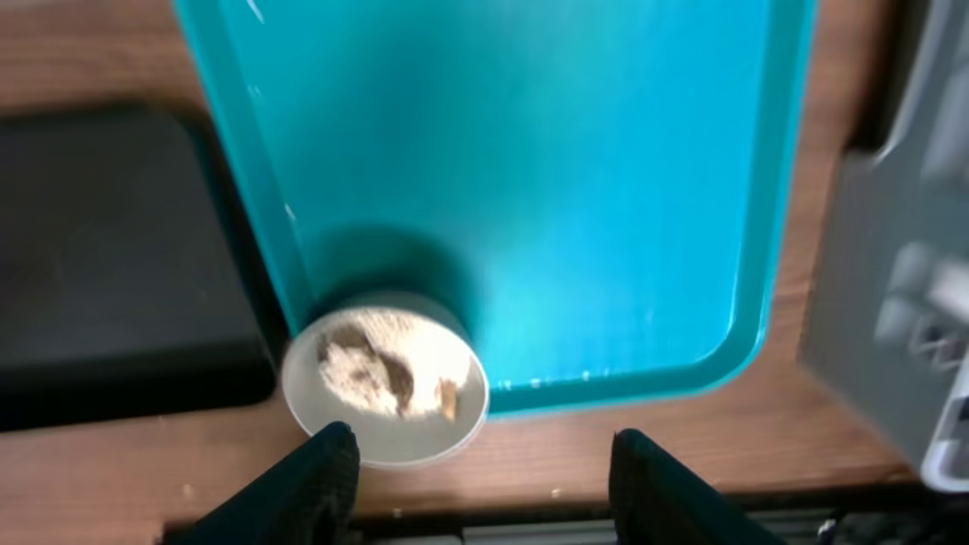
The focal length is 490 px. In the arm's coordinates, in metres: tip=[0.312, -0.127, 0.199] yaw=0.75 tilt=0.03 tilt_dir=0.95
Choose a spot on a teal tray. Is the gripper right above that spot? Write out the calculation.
Teal tray: pixel (512, 158)
Going straight down, the gripper lands at: (475, 175)
Error right in the image ≈ 0.020 m
Error up in the image ≈ 0.010 m
Image right, in the arm's axes = (cos(yaw), sin(yaw)) = (cos(0.75), sin(0.75)) = (0.732, 0.682)
Image up, in the arm's axes = (-sin(yaw), cos(yaw)) = (-0.682, 0.732)
Move = error right * image right + error up * image up = 0.020 * (0.732, 0.682) + 0.010 * (-0.682, 0.732) = (0.008, 0.021) m
Goal = tip + move = (0.312, -0.127) + (0.008, 0.021) = (0.320, -0.106) m
Length of the move = sqrt(0.008^2 + 0.021^2) = 0.022 m
Lined up (within 0.02 m)? 0.022 >= 0.02, so no
